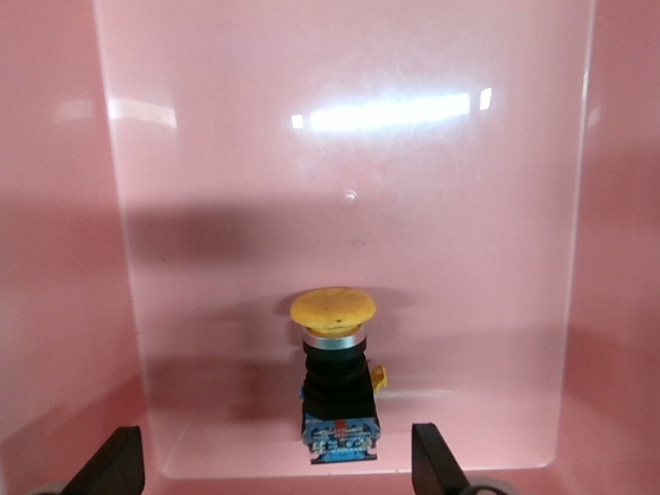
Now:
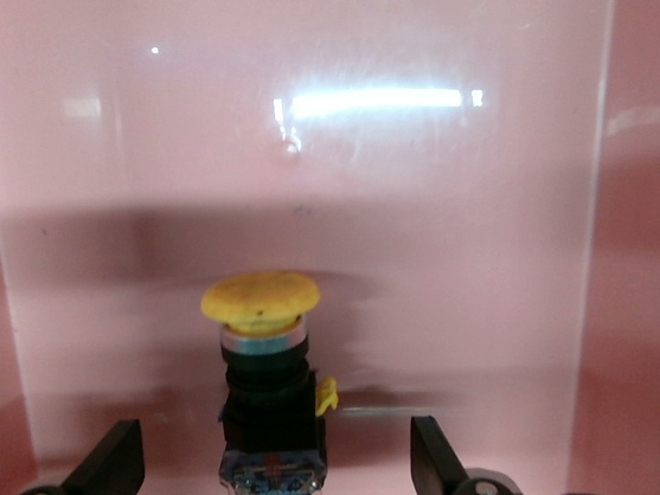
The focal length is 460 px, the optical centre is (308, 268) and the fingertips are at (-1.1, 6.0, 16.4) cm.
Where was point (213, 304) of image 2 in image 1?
[303, 314]
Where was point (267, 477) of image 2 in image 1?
[336, 438]
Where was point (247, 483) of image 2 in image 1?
[321, 443]
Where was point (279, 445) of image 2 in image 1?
[345, 414]
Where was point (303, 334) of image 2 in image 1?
[363, 335]
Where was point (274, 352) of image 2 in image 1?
[342, 348]
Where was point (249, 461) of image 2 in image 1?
[324, 426]
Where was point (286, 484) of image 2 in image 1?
[350, 443]
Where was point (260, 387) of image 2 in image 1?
[331, 373]
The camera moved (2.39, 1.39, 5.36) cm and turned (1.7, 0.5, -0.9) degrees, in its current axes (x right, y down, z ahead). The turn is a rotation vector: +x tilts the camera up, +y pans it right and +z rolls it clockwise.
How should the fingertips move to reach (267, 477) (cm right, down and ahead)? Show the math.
Same point in image 1: (336, 438)
Lens distortion: small
With the camera's turn undone = (336, 438) rotated by (-1.7, -0.5, 0.9) degrees = (329, 454)
Shift in x = 329 − 267 = 62 px
Pixels from centre = 329 − 308 = 21 px
Depth = (focal length × move right − pixels from centre × move ahead) ÷ shift = (460 × 2.39 − 21 × 5.36) ÷ 62 = (1099.4 − 112.56) ÷ 62 = 986.84 ÷ 62 = 15.9 cm
Right of the camera = (x − centre x) × depth ÷ focal length = (267 − 308) × 15.9 ÷ 460 = -1.4 cm
Down from the camera = (y − centre y) × depth ÷ focal length = (477 − 268) × 15.9 ÷ 460 = 7.2 cm
Offset = (right, down, depth) − fingertips = (-1.4, 7.2, 15.9) − (-1.1, 6.0, 16.4) = (-0.3, 1.2, -0.5) cm
Between the fingers? maybe
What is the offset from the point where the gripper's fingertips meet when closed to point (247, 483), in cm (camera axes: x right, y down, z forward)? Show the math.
Same point in image 1: (321, 443)
Lens distortion: small
With the camera's turn undone = (321, 443) rotated by (-1.7, -0.5, 0.9) degrees = (314, 459)
Shift in x = 314 − 247 = 67 px
Pixels from centre = 314 − 308 = 6 px
Depth = (focal length × move right − pixels from centre × move ahead) ÷ shift = (460 × 2.39 − 6 × 5.36) ÷ 67 = (1099.4 − 32.16) ÷ 67 = 1067.24 ÷ 67 = 15.9 cm
Right of the camera = (x − centre x) × depth ÷ focal length = (247 − 308) × 15.9 ÷ 460 = -2.1 cm
Down from the camera = (y − centre y) × depth ÷ focal length = (483 − 268) × 15.9 ÷ 460 = 7.4 cm
Offset = (right, down, depth) − fingertips = (-2.1, 7.4, 15.9) − (-1.1, 6.0, 16.4) = (-1.0, 1.4, -0.5) cm
Between the fingers? maybe
